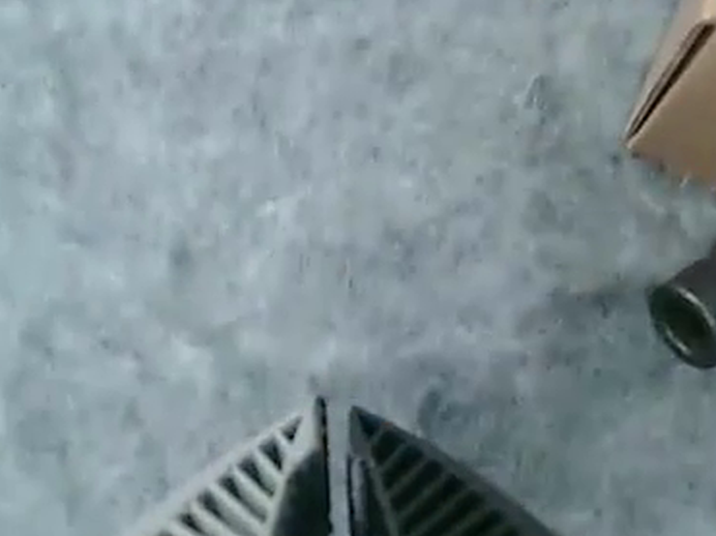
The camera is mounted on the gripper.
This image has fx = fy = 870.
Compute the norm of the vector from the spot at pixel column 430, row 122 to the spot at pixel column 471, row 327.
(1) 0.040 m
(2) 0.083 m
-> 1
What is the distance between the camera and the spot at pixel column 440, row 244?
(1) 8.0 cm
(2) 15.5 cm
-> 2
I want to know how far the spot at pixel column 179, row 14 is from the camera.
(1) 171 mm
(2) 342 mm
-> 1
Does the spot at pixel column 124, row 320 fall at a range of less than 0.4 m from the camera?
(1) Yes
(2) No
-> 1
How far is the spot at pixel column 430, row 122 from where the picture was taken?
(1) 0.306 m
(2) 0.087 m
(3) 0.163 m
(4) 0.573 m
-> 3
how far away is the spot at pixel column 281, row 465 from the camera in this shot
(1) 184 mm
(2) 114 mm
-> 2
